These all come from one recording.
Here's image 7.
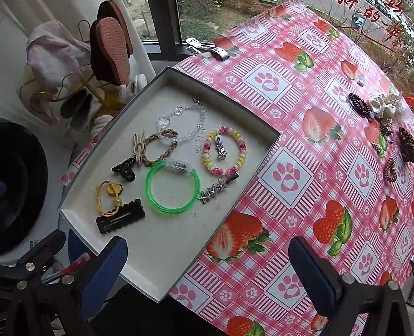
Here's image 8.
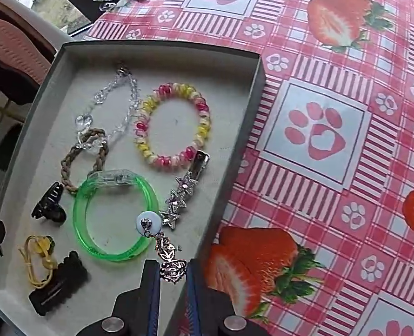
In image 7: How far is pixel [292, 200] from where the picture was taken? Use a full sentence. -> The camera's distance to pixel [292, 200] comes out to 274 mm.
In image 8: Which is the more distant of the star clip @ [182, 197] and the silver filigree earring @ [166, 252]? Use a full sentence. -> Measured from the camera, the farther of the star clip @ [182, 197] and the silver filigree earring @ [166, 252] is the star clip.
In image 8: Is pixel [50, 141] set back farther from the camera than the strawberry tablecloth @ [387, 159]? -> Yes.
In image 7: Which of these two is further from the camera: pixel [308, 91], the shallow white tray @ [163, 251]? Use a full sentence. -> In terms of distance to the camera, between pixel [308, 91] and the shallow white tray @ [163, 251] the larger belongs to pixel [308, 91].
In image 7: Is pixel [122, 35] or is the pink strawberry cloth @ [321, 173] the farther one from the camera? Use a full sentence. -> Looking at pixel [122, 35] and the pink strawberry cloth @ [321, 173], the one further back is pixel [122, 35].
